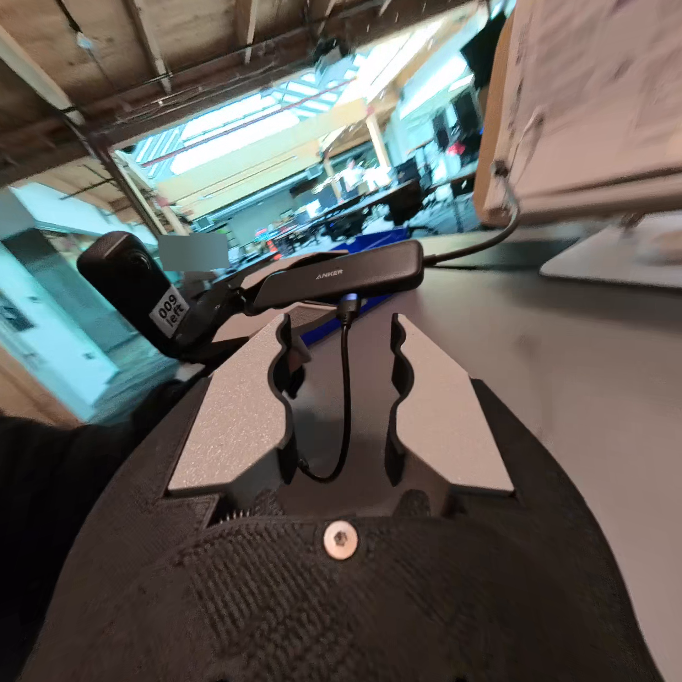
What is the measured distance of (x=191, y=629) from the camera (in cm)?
4.0

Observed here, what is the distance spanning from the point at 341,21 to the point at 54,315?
629.0 centimetres

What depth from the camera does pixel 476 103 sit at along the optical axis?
7.281ft

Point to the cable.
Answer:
(347, 402)

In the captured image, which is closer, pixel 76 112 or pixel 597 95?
pixel 597 95

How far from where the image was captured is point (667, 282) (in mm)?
264

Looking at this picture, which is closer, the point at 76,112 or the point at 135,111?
the point at 76,112

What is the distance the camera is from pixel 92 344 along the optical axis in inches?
181.37

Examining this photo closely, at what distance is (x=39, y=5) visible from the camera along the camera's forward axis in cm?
257.5

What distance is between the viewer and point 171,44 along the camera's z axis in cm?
362.5

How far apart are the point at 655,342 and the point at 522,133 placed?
0.245 metres

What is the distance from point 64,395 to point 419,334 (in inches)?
183.21

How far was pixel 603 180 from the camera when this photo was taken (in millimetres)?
240

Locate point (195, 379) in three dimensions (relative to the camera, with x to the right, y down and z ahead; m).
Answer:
(-0.149, 0.040, 0.293)

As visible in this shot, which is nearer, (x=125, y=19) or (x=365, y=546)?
(x=365, y=546)

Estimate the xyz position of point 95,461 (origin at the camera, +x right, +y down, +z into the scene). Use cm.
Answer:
(-25.8, 12.7, 30.0)

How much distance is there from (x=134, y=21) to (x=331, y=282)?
5060 mm

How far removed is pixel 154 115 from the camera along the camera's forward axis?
163.61 inches
